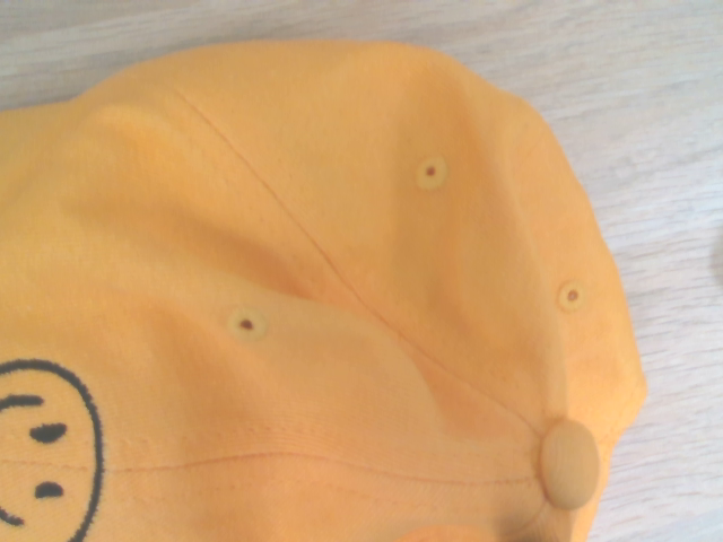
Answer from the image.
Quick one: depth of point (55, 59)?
Point (55, 59) has a depth from the camera of 18.3 cm.
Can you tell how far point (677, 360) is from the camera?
Measured from the camera, point (677, 360) is 22.5 cm away.
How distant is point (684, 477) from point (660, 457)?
The real-world distance between point (660, 457) and point (684, 477) is approximately 1.2 cm.
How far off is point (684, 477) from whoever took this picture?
The estimated depth of point (684, 477) from the camera is 23.2 cm.
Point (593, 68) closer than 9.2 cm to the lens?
No.
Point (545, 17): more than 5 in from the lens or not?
Yes.
